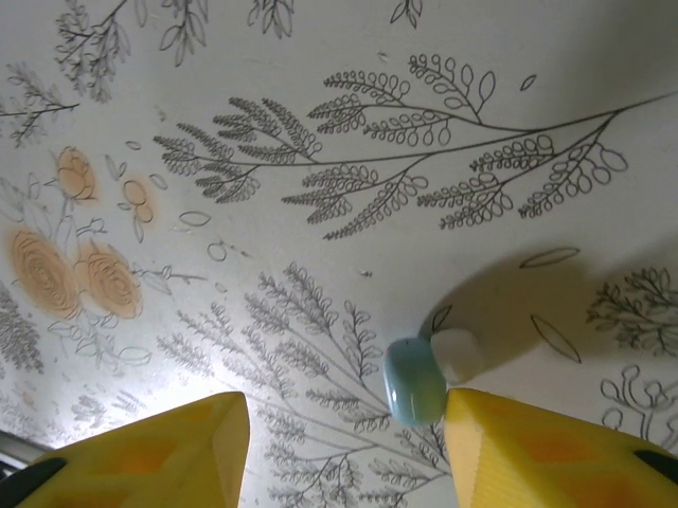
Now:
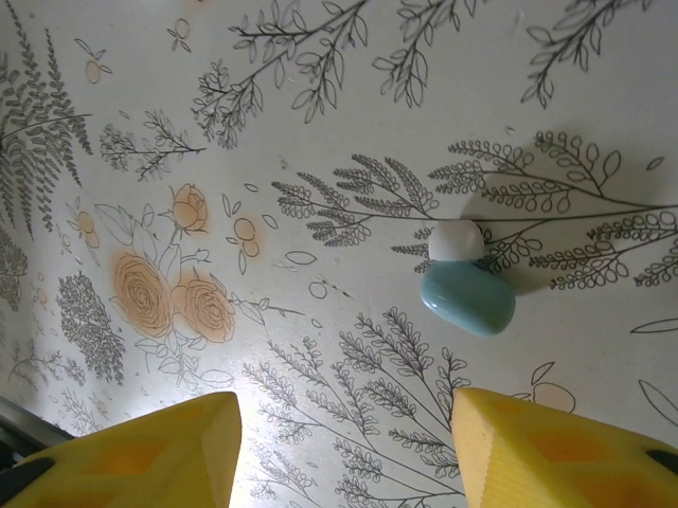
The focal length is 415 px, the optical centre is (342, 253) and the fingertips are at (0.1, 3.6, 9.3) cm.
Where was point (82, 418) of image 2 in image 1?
[10, 412]
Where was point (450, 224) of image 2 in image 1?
[336, 167]
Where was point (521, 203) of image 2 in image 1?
[403, 138]
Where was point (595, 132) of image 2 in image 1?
[468, 52]
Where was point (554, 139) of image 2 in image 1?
[428, 62]
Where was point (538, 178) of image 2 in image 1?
[417, 108]
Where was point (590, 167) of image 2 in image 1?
[466, 92]
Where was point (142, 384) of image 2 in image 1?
[63, 370]
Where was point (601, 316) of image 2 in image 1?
[491, 254]
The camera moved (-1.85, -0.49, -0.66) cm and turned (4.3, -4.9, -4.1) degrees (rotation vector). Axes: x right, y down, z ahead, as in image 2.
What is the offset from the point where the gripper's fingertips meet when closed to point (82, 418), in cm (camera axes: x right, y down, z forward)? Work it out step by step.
In image 1: (10, 412)
Lens distortion: small
Corrected for the turn = (10, 412) rotated by (-4.3, 4.9, 4.1) degrees = (45, 415)
Shift in x = 45 - 82 = -37 px
Pixels from centre = 45 - 342 = -297 px
Depth = (focal length × move right - pixels from centre × move ahead) / shift = (415 × (-1.85) - (-297) × (-0.66)) / (-37) = (-767.75 - 196.02) / (-37) = -963.77 / (-37) = 26.0 cm
Right of the camera ≈ -16.5 cm
Down from the camera ≈ 10.5 cm
From the fingertips = (right, down, depth) - fingertips = (-16.5, 10.5, 26.0) - (0.1, 3.6, 9.3) = (-16.6, 6.9, 16.7) cm
Between the fingers? no
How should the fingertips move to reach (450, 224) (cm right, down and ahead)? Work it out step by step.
In image 1: (336, 167)
Lens distortion: small
Corrected for the turn = (336, 167) rotated by (-4.3, 4.9, 4.1) degrees = (376, 200)
Shift in x = 376 - 450 = -74 px
Pixels from centre = 376 - 342 = 34 px
Depth = (focal length × move right - pixels from centre × move ahead) / shift = (415 × (-1.85) - 34 × (-0.66)) / (-74) = (-767.75 - (-22.44)) / (-74) = -745.31 / (-74) = 10.1 cm
Right of the camera = (x - centre x) × depth / focal length = (450 - 342) × 10.1 / 415 = 2.6 cm
Down from the camera = (y - centre y) × depth / focal length = (224 - 253) × 10.1 / 415 = -0.7 cm
From the fingertips = (right, down, depth) - fingertips = (2.6, -0.7, 10.1) - (0.1, 3.6, 9.3) = (2.5, -4.3, 0.8) cm
Between the fingers? no
